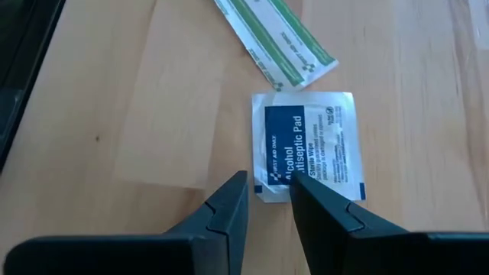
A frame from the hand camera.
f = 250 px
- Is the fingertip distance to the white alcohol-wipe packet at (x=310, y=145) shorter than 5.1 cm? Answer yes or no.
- yes
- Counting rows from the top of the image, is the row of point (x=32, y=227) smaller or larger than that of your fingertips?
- The row number is larger for point (x=32, y=227).
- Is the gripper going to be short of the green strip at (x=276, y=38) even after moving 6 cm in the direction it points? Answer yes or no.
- no
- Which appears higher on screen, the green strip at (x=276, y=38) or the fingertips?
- In the image, the green strip at (x=276, y=38) appears higher than the fingertips.
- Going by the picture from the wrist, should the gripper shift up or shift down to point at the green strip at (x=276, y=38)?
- Move the hand up.
